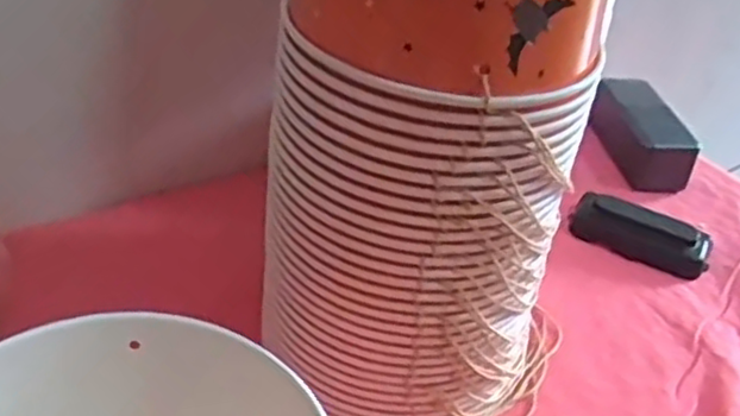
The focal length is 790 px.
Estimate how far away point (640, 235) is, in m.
0.62
